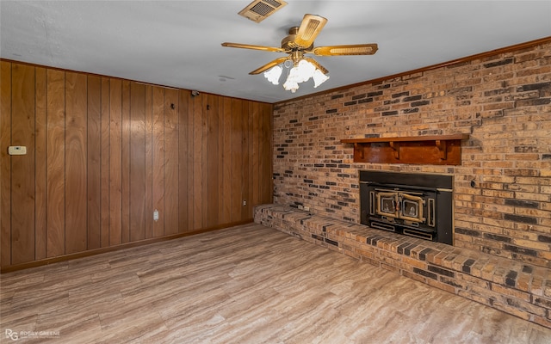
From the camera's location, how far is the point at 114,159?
11.8 ft

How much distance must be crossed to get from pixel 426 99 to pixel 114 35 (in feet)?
11.1

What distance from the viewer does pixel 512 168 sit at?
2535 mm

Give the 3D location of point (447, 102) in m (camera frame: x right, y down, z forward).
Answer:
(1.97, -0.79, 2.98)

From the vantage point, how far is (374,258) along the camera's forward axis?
3135 millimetres

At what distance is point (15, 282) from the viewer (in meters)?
2.72

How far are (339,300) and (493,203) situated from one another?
1.88 meters

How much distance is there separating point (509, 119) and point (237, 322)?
3.16 metres

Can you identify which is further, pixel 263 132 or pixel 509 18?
pixel 263 132

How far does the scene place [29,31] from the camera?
2191 mm

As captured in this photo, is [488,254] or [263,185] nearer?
[488,254]

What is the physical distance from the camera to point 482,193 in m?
2.73

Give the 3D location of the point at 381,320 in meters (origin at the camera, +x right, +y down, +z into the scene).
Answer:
(0.86, 1.20, 2.10)

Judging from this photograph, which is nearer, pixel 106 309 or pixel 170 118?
pixel 106 309

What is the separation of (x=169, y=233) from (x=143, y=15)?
3.11 metres

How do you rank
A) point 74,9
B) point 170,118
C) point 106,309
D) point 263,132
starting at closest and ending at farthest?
point 74,9 → point 106,309 → point 170,118 → point 263,132

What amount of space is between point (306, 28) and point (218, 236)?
341 cm

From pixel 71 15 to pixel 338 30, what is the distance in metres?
2.08

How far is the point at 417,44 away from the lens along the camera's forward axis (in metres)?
2.49

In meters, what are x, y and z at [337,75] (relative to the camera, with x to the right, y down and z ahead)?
(0.80, -1.27, 3.40)

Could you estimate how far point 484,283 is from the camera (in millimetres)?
2324

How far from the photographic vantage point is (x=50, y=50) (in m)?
2.59

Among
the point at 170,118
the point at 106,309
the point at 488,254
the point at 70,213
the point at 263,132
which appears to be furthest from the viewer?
the point at 263,132
